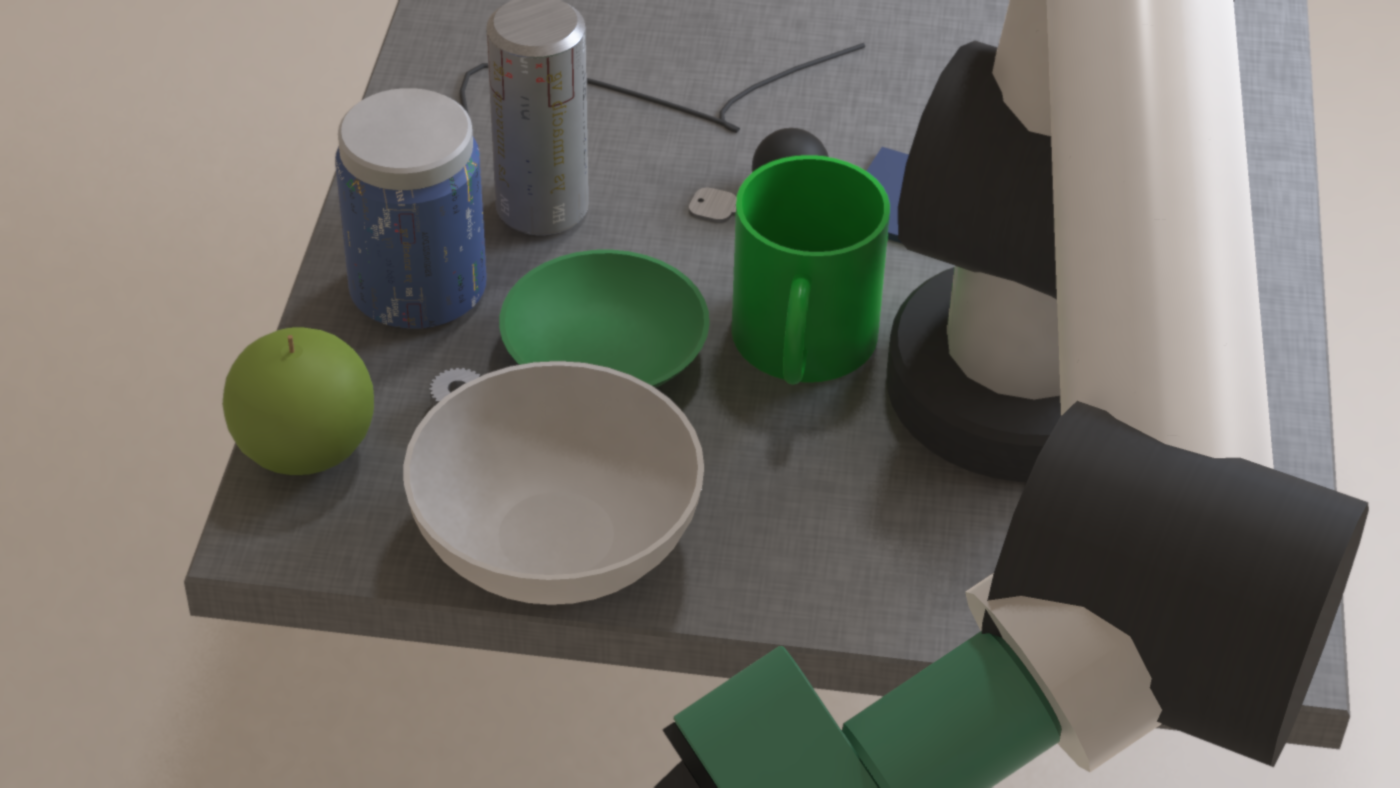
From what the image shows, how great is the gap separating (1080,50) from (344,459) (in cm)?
43.6

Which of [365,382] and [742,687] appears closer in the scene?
[742,687]

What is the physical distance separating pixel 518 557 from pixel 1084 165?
364 mm

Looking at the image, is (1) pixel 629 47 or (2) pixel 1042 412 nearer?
(2) pixel 1042 412

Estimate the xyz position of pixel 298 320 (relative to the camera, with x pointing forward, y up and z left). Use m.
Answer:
(1.384, 0.040, 0.220)

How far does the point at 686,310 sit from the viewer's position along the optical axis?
1.37 metres

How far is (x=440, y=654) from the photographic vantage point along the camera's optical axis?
2005 millimetres

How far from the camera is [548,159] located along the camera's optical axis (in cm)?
139.2

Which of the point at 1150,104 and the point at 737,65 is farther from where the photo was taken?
the point at 737,65

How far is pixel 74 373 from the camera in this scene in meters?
2.22

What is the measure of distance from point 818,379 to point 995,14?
353mm

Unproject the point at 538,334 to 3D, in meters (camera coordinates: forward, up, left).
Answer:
(1.369, 0.032, 0.087)

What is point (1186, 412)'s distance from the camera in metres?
0.98

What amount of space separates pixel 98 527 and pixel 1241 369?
1.31 m

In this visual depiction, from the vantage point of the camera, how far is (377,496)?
1.29 m

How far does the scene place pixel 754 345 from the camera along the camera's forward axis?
4.440 feet

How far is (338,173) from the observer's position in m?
1.32
